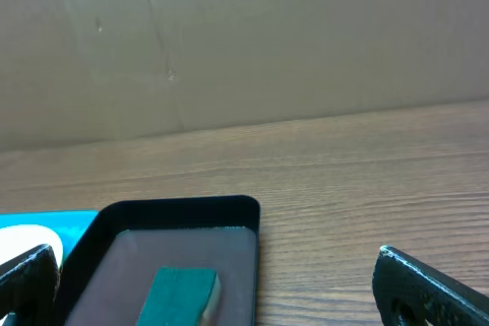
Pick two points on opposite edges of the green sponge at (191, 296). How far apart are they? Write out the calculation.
True span ≈ 6.0 cm
Edges: (147, 296), (219, 296)
Apparent span = 219 - 147 = 72 px
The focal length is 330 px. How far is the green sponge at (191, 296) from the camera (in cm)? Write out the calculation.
Depth = focal length · true span / apparent span = 330 · 6.0 / 72 = 27.5 cm
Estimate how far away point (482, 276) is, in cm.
27.1
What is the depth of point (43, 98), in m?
0.67
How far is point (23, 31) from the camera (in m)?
0.60
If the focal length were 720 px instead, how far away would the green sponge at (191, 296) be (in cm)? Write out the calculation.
Depth = focal length · true span / apparent span = 720 · 6.0 / 72 = 60.0 cm
